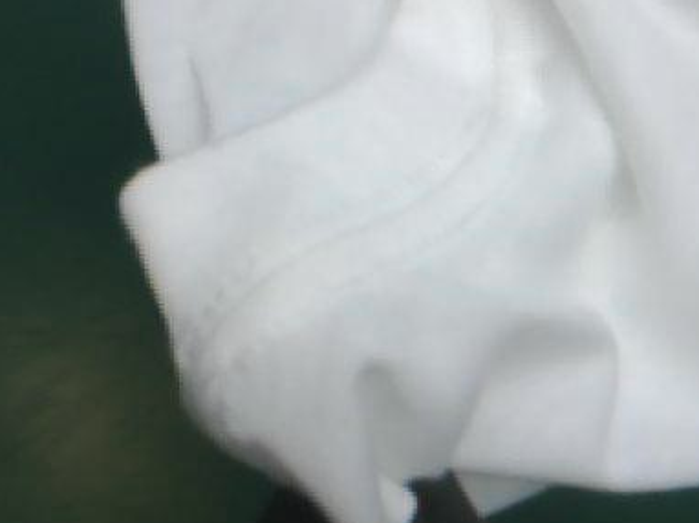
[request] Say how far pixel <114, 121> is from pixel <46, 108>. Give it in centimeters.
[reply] 1.5 centimetres
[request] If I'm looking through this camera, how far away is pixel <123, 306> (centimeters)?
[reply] 21.6 centimetres
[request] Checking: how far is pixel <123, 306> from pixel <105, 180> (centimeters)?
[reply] 3.0 centimetres
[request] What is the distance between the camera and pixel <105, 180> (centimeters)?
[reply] 21.0 centimetres
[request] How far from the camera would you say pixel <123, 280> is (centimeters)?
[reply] 21.4 centimetres
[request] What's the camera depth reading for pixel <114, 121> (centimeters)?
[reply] 20.8 centimetres
